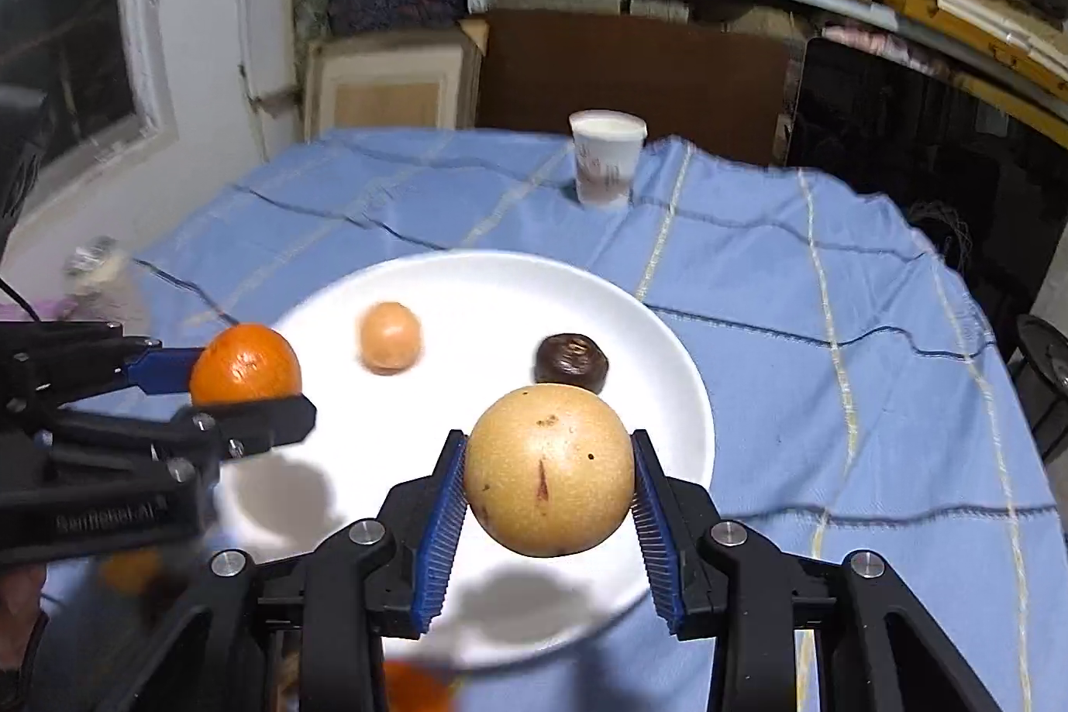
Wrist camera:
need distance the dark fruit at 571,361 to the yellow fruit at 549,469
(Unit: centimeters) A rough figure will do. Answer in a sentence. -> The dark fruit at 571,361 and the yellow fruit at 549,469 are 17 cm apart.
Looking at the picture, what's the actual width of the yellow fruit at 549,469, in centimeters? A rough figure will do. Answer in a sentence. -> Edge to edge, the yellow fruit at 549,469 spans 4 cm.
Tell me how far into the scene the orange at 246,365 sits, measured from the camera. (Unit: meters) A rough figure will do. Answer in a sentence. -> The depth of the orange at 246,365 is 0.14 m.
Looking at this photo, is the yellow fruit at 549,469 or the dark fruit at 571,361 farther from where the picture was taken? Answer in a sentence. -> In this photo, of the yellow fruit at 549,469 and the dark fruit at 571,361, the more distant one is the dark fruit.
